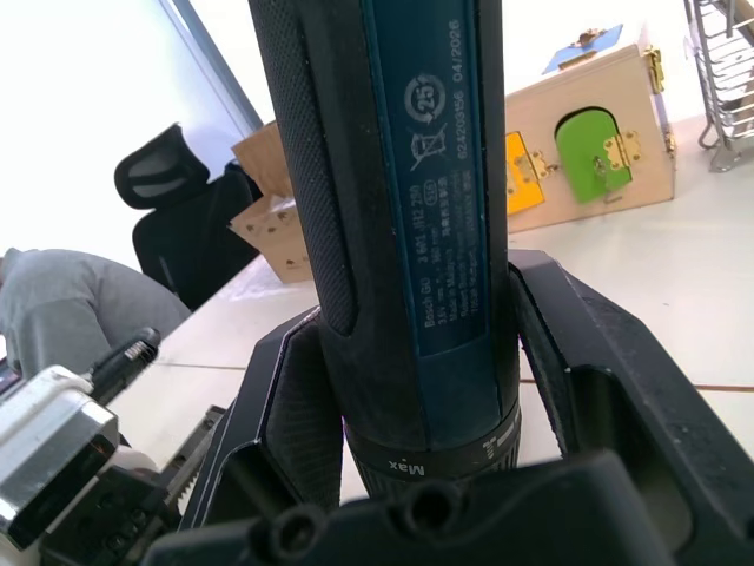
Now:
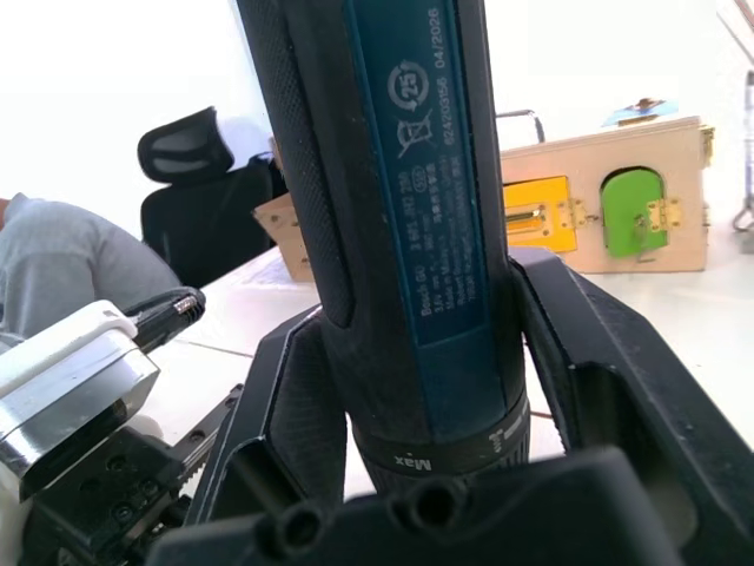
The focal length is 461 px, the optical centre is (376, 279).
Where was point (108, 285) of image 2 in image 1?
[115, 322]
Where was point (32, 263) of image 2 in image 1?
[37, 316]
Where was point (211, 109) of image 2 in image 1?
[176, 125]
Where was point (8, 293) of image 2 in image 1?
[21, 349]
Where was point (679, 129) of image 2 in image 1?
[619, 61]
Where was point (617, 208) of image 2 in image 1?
[575, 153]
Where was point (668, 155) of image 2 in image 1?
[614, 89]
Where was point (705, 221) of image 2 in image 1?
[667, 146]
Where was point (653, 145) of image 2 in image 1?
[596, 83]
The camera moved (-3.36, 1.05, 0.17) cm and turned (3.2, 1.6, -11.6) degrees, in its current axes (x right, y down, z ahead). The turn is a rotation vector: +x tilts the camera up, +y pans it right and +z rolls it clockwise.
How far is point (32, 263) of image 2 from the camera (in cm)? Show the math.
Same point in image 1: (37, 316)
Lens distortion: small
With the camera's turn undone = (37, 316) rotated by (-3.2, -1.6, 11.6) degrees = (13, 271)
Shift in x = 13 − 32 = -19 px
Pixels from centre = 13 − 376 = -363 px
Depth = (focal length × move right − pixels from centre × move ahead) / shift = (461 × (-3.36) − (-363) × 0.17) / (-19) = (-1548.96 − (-61.71)) / (-19) = -1487.25 / (-19) = 78.3 cm
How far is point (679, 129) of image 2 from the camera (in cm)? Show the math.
Same point in image 1: (619, 61)
Lens distortion: small
With the camera's turn undone = (619, 61) rotated by (-3.2, -1.6, 11.6) degrees = (633, 144)
Shift in x = 633 − 679 = -46 px
Pixels from centre = 633 − 376 = 257 px
Depth = (focal length × move right − pixels from centre × move ahead) / shift = (461 × (-3.36) − 257 × 0.17) / (-46) = (-1548.96 − 43.69) / (-46) = -1592.65 / (-46) = 34.6 cm
